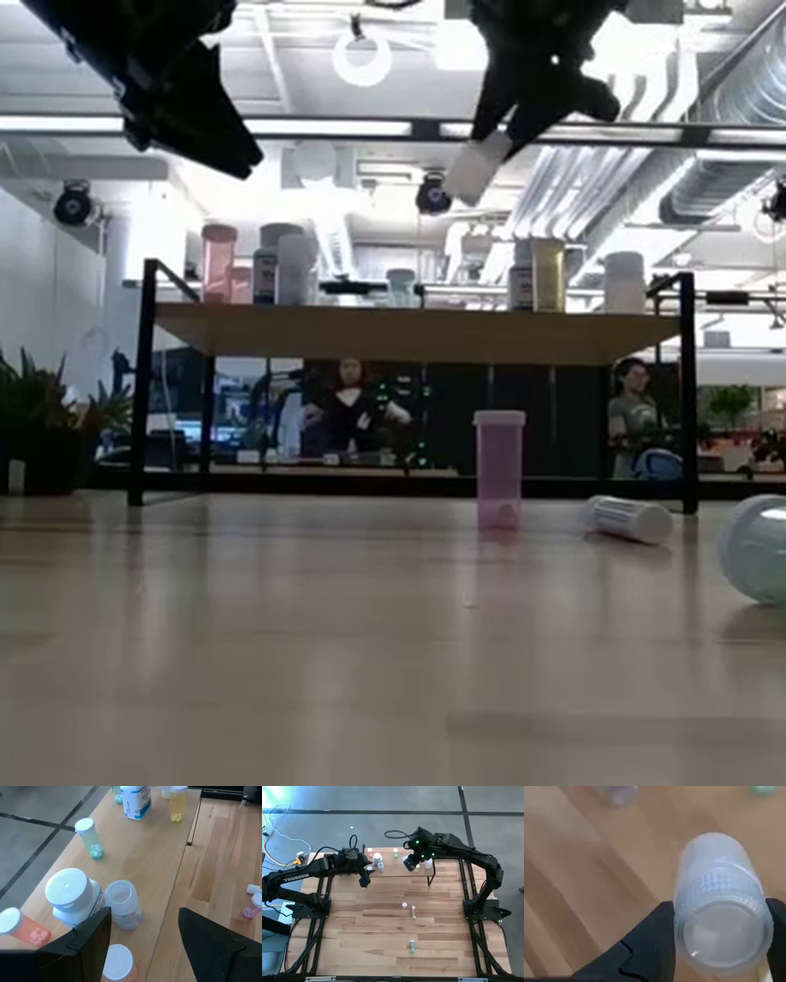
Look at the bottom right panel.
The Euclidean distance from the spot at (656, 828) to the ribbed white cap at (720, 903) measures 18.5 centimetres.
The spot at (525, 795) lies at roughly 47.4 centimetres from the camera.
Comparing how far the spot at (776, 912) and the spot at (539, 846) are from the camera, the nearer is the spot at (776, 912).
Relative to the camera, the ribbed white cap at (720, 903) sits at a depth of 8.6 centimetres.
Measured from the camera, the spot at (656, 828) is 26.2 centimetres away.
From the lens, the spot at (685, 885) is about 10.1 centimetres away.
Out of the spot at (526, 796) and the spot at (639, 916), the one further from the camera is the spot at (526, 796).
The spot at (685, 885) and the spot at (525, 795) are 44.4 centimetres apart.
